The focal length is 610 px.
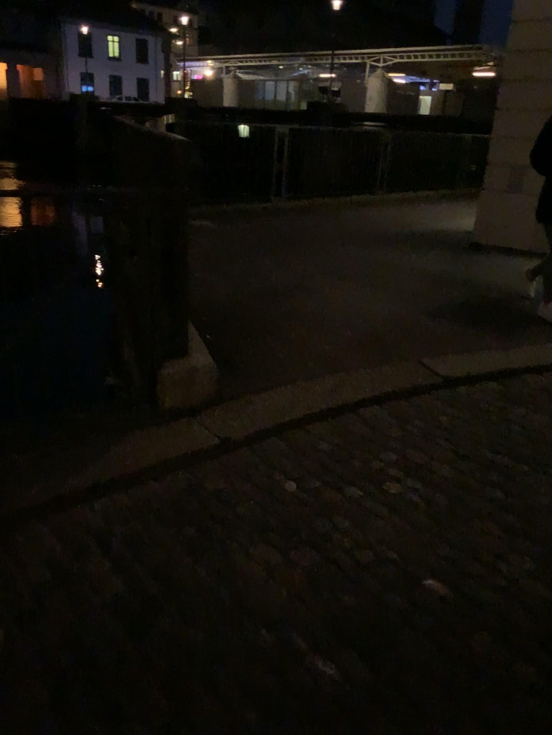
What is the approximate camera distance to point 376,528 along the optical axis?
216 cm

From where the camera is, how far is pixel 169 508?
7.40 ft

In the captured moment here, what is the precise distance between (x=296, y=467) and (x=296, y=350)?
120 centimetres

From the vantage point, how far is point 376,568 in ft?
6.40

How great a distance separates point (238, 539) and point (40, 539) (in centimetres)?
67

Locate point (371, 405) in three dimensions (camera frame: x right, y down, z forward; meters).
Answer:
(0.49, 0.23, 3.11)

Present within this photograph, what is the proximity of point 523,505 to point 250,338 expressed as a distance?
195cm

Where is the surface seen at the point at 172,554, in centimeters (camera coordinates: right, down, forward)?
(-34, 64, 200)

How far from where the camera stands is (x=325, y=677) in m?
1.54

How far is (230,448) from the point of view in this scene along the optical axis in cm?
267

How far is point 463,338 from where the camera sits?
396 centimetres

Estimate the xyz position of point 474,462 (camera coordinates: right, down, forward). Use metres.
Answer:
(0.85, 0.44, 2.59)

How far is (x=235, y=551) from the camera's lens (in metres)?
2.03

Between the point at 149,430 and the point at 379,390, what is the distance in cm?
125

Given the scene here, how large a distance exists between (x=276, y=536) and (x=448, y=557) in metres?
0.58

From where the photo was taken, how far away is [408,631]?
1696mm

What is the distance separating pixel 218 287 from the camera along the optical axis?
4.68 m
